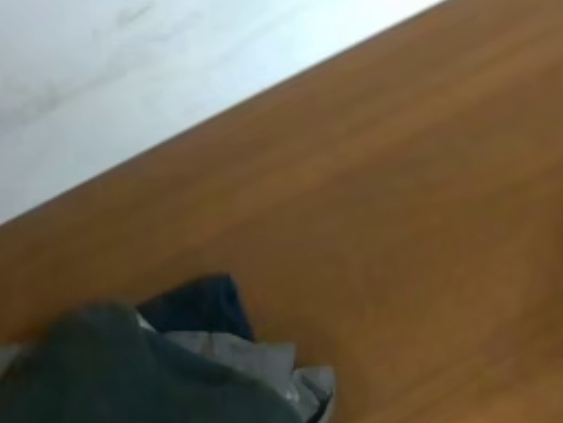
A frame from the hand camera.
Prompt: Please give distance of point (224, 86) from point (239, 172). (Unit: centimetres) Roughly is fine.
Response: 10

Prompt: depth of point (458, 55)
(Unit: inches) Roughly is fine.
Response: 30

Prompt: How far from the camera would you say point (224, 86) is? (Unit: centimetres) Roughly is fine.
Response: 80

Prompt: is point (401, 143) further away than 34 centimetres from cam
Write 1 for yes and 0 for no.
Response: 1

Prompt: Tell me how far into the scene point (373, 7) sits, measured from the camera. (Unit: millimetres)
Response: 777

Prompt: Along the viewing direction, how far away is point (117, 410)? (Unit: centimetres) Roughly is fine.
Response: 55

